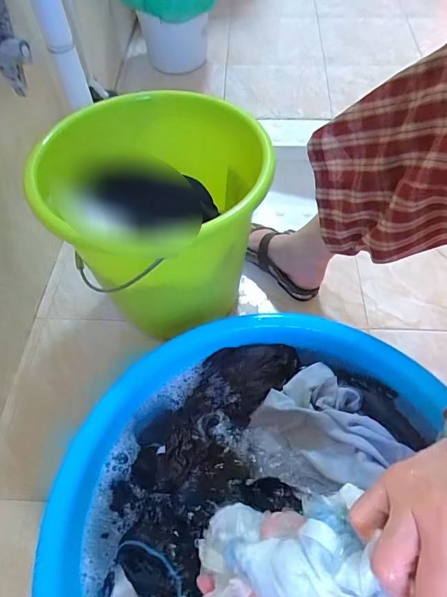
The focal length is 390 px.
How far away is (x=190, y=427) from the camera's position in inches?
19.13

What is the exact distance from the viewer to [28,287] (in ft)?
2.17

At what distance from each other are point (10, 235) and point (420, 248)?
63.1cm

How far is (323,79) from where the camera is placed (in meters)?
1.13

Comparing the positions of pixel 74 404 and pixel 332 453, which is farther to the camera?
pixel 74 404

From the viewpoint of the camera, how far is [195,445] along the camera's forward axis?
1.523 feet

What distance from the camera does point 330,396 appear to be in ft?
1.51

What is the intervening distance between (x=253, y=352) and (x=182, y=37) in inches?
39.50

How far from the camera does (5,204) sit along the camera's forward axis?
2.096ft

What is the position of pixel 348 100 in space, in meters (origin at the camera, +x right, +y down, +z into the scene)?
(0.358, -0.565, 1.097)

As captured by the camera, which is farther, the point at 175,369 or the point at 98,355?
the point at 98,355

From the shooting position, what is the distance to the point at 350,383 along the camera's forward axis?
0.50 m

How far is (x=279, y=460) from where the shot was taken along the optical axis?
0.46m

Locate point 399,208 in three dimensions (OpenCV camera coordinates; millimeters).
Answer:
(203, -103, 444)

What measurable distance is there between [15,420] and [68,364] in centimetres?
11.3

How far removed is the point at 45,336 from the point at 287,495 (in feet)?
1.64

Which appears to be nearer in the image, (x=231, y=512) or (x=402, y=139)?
(x=231, y=512)

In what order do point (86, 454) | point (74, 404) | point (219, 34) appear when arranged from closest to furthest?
point (86, 454) < point (74, 404) < point (219, 34)

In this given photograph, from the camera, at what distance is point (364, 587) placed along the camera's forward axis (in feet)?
0.75

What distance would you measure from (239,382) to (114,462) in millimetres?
178

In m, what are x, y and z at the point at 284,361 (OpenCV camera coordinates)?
(0.079, 0.083, 0.505)

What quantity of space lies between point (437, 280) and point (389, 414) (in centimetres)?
38.5

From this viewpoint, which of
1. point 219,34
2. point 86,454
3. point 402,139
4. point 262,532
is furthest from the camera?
point 219,34
